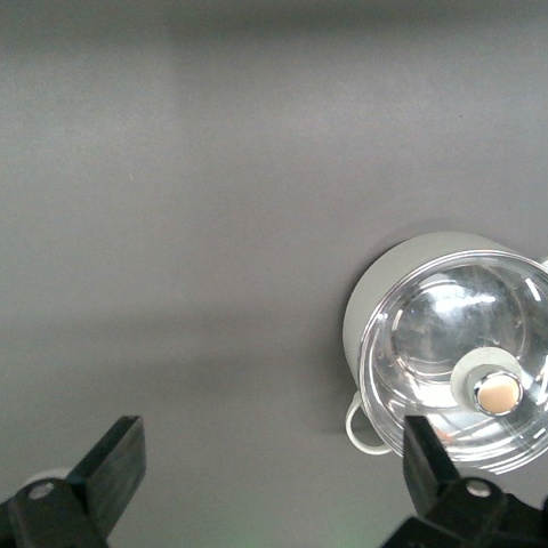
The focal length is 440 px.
How wide must the gripper open to fit around the round knob at (x=498, y=393)?
Options: 2.5 cm | 1.4 cm | 7.6 cm | 4.3 cm

4.3 cm

If I'm looking through this camera, how far away is the round knob at (x=498, y=393)?
Options: 74.4 cm | 265.2 cm | 39.4 cm | 140.4 cm

39.4 cm

